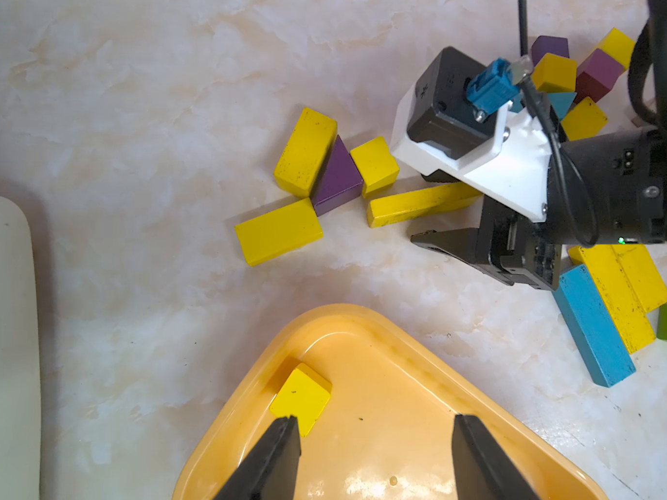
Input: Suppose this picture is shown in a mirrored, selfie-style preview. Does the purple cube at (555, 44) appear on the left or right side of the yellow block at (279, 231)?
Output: left
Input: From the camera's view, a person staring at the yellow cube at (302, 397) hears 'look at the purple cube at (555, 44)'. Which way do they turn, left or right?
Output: right
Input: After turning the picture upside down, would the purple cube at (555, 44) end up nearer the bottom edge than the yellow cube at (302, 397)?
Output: yes
